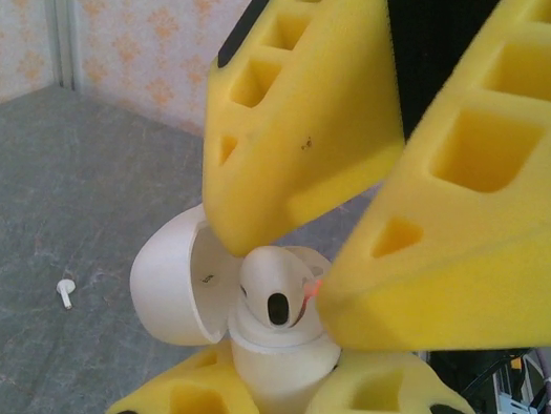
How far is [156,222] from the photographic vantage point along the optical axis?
53.8cm

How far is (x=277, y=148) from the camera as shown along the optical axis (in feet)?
0.25

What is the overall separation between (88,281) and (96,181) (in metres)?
0.19

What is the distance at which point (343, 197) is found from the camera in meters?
0.10

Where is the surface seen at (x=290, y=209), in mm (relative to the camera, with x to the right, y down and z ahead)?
(3, 1, 85)

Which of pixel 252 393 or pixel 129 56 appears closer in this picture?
pixel 252 393

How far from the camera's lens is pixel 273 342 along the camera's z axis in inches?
2.68

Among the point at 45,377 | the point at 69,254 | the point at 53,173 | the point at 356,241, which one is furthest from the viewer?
the point at 53,173

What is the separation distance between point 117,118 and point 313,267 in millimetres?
726

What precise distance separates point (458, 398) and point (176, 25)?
2.460 feet

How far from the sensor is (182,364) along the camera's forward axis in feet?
0.25

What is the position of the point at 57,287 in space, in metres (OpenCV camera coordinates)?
(-0.226, 0.083, 0.428)

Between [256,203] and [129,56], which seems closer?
[256,203]

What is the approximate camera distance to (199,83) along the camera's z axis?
74.6 cm

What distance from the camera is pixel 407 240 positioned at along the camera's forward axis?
0.05 metres

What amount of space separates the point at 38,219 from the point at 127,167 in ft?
0.51

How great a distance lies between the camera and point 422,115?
0.11m

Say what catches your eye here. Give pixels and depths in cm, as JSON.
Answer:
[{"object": "open white case", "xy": [166, 284], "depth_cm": 6.8}, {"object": "white earbud", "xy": [274, 294], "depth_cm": 6.8}]
